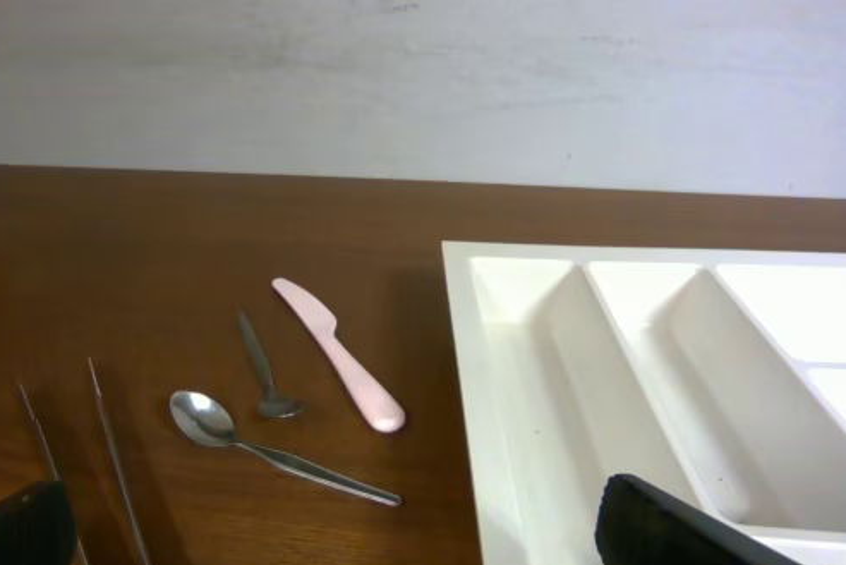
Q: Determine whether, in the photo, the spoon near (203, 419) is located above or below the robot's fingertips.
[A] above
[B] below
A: A
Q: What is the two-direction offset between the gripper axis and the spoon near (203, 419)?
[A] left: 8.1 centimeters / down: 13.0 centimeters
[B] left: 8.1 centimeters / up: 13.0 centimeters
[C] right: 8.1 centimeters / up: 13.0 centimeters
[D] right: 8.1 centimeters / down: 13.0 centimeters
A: A
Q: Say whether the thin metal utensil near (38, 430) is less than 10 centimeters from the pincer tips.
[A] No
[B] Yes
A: A
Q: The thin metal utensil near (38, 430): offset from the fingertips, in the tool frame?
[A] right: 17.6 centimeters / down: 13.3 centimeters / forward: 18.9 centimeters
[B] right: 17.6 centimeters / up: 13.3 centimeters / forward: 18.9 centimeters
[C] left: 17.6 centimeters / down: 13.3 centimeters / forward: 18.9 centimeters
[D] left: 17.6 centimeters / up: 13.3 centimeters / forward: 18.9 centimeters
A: C
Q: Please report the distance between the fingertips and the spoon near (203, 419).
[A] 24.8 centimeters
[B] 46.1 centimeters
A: A
